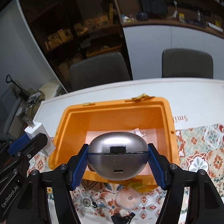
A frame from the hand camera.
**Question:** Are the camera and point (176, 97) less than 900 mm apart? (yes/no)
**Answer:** yes

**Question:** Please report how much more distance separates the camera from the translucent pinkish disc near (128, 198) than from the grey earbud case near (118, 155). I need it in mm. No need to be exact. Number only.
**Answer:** 123

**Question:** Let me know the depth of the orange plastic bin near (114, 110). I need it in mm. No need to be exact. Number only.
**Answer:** 281

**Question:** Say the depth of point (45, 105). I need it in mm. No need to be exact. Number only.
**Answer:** 651

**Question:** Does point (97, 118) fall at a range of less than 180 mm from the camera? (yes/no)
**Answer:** no

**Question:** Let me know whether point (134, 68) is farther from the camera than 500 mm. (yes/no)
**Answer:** yes

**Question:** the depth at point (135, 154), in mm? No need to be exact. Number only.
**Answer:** 89

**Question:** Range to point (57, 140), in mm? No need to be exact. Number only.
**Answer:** 255

